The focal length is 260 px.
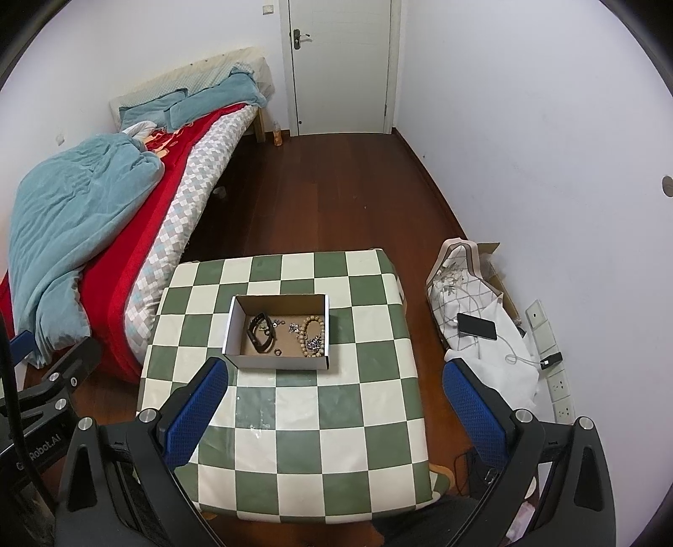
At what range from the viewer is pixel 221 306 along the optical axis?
0.54 metres

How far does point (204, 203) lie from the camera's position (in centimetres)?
86.9

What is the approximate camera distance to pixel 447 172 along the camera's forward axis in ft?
4.25

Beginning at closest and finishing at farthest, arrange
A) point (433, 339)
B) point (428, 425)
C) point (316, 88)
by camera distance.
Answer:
point (428, 425), point (433, 339), point (316, 88)

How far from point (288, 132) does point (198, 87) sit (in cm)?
96.3

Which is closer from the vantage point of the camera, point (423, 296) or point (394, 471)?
point (394, 471)

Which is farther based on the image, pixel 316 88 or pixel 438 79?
pixel 316 88

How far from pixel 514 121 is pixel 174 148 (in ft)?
5.17

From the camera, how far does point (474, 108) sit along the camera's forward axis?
34.16 inches

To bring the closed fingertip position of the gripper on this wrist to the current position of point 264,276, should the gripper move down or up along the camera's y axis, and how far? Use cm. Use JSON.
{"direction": "up", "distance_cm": 5.8}

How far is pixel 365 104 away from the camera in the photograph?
1.89m

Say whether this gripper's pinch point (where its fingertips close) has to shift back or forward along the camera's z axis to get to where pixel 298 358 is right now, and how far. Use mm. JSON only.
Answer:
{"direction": "forward", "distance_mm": 279}

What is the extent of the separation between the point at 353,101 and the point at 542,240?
1.97m

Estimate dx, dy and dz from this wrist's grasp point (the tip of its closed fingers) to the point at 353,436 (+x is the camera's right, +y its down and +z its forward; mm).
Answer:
(31, 220, 260)

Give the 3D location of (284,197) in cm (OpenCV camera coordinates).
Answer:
(-31.0, -54.3, 151.7)

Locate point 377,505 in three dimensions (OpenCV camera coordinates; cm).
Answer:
(7.0, 36.3, 31.2)

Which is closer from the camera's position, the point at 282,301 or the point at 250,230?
the point at 282,301

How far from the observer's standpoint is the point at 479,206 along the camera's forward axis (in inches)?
40.75

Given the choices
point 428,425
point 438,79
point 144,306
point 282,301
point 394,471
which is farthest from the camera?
point 438,79

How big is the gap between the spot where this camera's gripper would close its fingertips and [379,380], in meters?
0.36

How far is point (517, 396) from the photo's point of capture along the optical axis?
0.57 metres

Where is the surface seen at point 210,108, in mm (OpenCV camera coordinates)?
(-886, -1264, 1373)

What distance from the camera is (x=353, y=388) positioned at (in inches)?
17.39

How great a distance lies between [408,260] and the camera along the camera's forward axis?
3.983ft

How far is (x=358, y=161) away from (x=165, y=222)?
1.49 metres

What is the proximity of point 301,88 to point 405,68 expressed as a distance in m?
0.88

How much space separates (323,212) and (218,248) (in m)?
0.61
